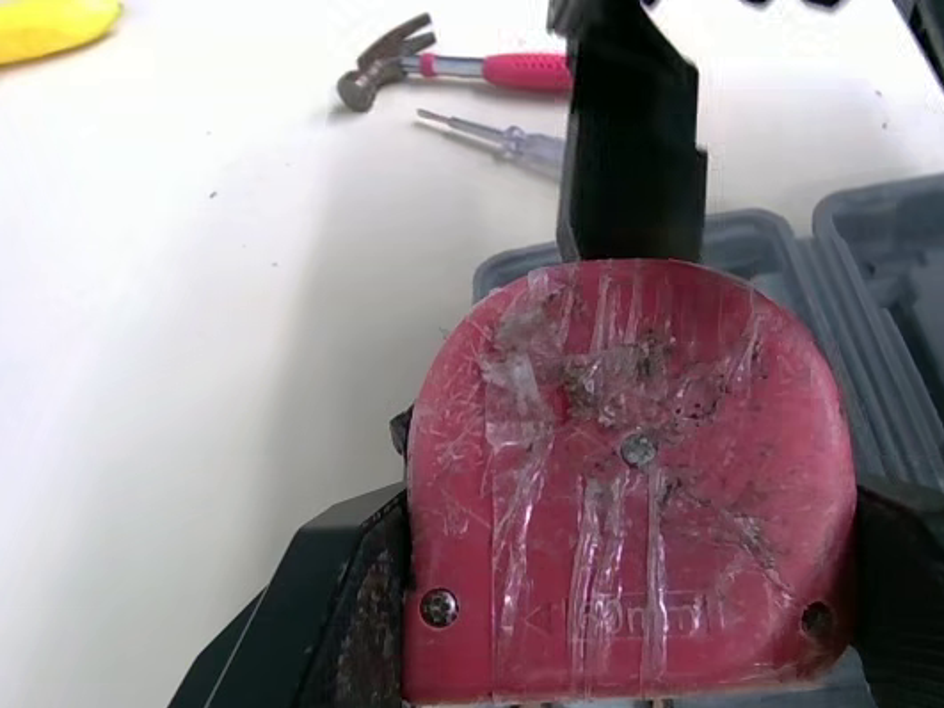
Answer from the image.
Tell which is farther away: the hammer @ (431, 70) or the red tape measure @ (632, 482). the hammer
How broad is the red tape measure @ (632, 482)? 57 mm
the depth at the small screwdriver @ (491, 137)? 338 mm
